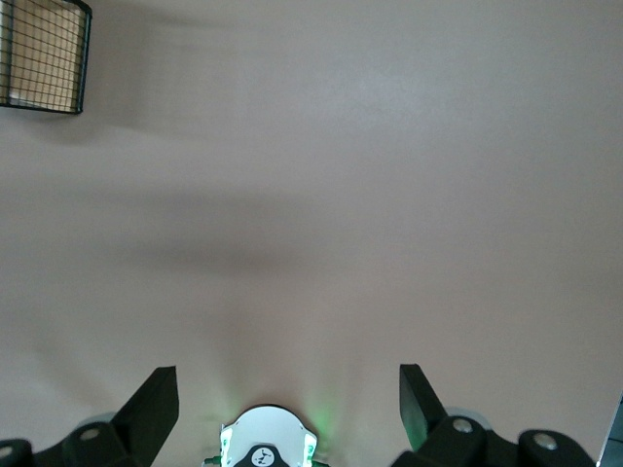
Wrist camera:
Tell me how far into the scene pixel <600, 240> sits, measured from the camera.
641 mm

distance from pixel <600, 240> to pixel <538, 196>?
141 mm

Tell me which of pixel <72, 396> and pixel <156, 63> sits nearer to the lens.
pixel <156, 63>

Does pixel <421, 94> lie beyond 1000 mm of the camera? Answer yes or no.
no

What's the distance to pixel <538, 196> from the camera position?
622 mm

